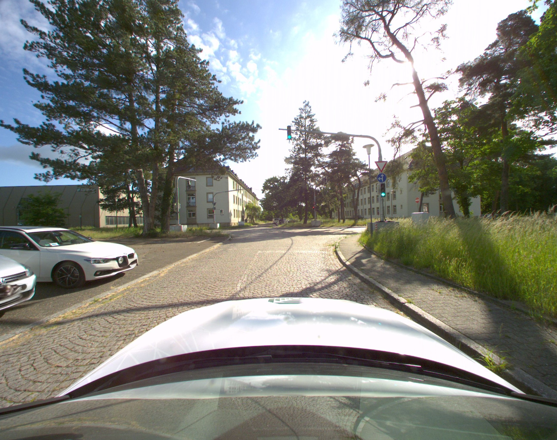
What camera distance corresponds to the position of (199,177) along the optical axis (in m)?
46.0

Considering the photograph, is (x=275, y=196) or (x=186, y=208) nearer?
(x=186, y=208)

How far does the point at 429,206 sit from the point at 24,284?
2258 inches

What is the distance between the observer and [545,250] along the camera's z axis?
3447 millimetres

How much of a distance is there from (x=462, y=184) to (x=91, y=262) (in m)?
27.1

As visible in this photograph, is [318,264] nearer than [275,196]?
Yes

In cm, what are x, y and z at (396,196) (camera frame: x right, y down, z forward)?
(2808, -552, 5116)

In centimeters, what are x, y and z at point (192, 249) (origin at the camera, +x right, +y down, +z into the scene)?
(-492, 167, 1141)

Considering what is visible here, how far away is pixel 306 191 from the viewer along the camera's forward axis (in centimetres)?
4153

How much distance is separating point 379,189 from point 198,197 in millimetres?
48561

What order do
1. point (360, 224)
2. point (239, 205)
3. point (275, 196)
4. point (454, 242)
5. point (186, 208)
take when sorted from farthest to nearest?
point (239, 205) → point (275, 196) → point (186, 208) → point (360, 224) → point (454, 242)

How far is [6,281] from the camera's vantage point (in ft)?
11.5

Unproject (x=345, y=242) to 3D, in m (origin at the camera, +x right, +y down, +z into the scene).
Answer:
(3.75, 1.38, 12.33)

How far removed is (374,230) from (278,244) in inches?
220

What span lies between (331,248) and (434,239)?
5.01 meters

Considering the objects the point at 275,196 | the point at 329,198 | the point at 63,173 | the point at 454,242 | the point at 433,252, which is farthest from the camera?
the point at 275,196

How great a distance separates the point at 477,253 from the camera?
444 cm

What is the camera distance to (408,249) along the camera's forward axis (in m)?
6.63

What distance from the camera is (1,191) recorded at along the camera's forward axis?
4525 cm

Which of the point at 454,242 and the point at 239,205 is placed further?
the point at 239,205

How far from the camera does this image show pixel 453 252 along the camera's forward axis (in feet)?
16.7

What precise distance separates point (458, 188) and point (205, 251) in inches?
1040

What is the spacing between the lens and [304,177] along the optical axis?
4276 centimetres
